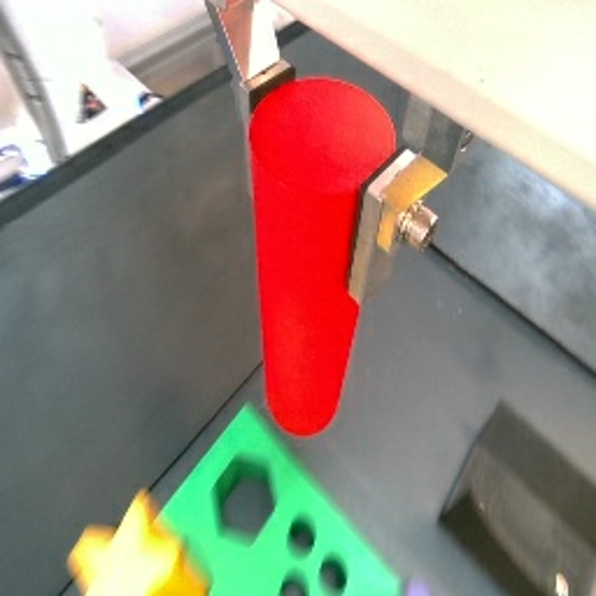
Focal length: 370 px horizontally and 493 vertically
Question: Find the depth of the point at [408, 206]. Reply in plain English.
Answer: From the viewpoint of this photo, the point at [408, 206] is 10.7 centimeters away.

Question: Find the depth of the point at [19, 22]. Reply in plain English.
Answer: From the viewpoint of this photo, the point at [19, 22] is 34.7 centimeters away.

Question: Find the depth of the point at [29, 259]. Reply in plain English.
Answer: From the viewpoint of this photo, the point at [29, 259] is 28.4 centimeters away.

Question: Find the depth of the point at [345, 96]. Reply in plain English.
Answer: From the viewpoint of this photo, the point at [345, 96] is 14.1 centimeters away.

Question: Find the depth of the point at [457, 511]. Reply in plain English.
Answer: From the viewpoint of this photo, the point at [457, 511] is 30.7 centimeters away.

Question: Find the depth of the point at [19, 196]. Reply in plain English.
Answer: From the viewpoint of this photo, the point at [19, 196] is 28.3 centimeters away.

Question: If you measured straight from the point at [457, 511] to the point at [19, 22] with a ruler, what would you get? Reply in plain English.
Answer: In the real scene, the point at [457, 511] and the point at [19, 22] are separated by 52.3 centimeters, point to point.

